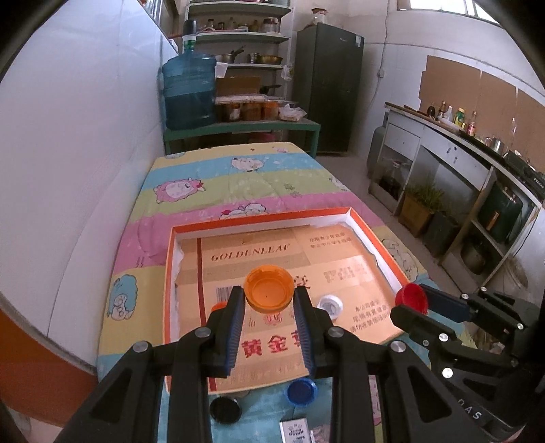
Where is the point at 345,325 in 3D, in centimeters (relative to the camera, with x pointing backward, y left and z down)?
(-22.2, -8.9, 10.4)

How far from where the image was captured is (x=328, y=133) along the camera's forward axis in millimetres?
1970

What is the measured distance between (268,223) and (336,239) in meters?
0.11

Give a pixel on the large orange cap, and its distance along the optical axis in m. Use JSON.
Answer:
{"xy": [268, 290], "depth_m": 0.126}

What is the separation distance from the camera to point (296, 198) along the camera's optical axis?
423mm

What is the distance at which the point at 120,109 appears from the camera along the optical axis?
317 mm

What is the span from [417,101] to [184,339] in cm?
213.9

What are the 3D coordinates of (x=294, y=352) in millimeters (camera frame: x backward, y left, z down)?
(-199, -26, 122)

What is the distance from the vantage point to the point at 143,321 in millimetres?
206

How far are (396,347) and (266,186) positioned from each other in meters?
0.42

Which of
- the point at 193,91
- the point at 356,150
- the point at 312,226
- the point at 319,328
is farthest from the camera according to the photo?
the point at 356,150

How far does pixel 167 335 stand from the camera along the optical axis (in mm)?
175

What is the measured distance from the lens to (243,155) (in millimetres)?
593

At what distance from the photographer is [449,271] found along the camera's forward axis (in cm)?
93.5

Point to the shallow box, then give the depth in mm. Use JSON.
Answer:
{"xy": [374, 238], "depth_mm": 298}

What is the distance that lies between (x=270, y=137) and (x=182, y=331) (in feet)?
5.41

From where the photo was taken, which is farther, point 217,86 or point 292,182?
point 217,86

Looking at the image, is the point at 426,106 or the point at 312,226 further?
the point at 426,106

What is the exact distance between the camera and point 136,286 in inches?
9.48
